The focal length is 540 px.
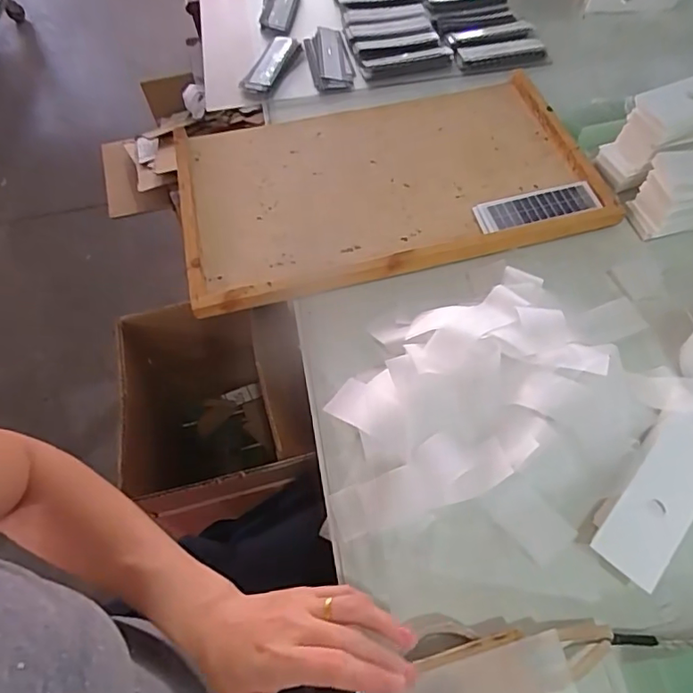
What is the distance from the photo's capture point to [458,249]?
0.582 m

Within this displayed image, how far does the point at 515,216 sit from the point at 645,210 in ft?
0.490

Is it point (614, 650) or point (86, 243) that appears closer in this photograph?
point (614, 650)

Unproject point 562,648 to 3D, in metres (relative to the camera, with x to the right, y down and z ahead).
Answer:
(0.159, 0.221, 0.388)

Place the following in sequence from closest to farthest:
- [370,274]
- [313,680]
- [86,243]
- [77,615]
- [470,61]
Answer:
[77,615], [313,680], [370,274], [470,61], [86,243]

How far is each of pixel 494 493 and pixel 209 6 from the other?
0.951m

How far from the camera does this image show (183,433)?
3.543 ft

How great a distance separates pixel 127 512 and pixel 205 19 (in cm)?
91.8

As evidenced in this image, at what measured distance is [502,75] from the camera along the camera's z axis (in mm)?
775

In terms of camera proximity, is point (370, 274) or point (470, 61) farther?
point (470, 61)

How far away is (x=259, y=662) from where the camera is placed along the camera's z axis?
1.146ft

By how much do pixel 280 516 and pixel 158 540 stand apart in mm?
250

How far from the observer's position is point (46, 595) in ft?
0.965

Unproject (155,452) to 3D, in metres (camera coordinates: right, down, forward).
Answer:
(-0.362, 0.202, 1.076)

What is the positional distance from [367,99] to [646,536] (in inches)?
24.82

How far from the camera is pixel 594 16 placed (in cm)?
87.3

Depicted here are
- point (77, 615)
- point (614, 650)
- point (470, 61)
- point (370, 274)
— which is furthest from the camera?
point (470, 61)

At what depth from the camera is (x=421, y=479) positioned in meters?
0.450

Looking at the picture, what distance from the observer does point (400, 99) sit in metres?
0.752

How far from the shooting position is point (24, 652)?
0.854 feet

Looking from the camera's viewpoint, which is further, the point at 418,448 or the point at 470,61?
the point at 470,61

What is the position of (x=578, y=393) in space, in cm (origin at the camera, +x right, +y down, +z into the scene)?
(19.8, 4.0, 44.3)

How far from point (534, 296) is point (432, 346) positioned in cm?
13.2
